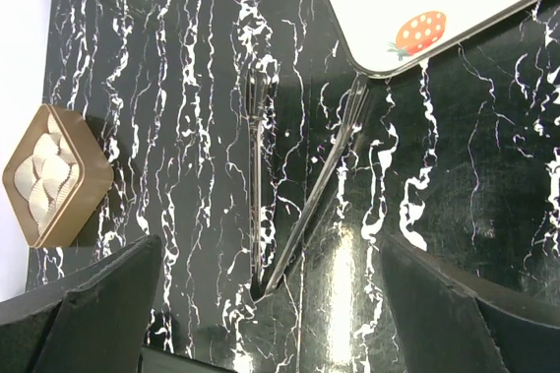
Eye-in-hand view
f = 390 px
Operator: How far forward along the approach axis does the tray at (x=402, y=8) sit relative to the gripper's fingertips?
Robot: approx. 321 mm
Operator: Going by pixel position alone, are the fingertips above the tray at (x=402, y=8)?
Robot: no
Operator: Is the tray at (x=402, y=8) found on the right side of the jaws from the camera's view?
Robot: yes
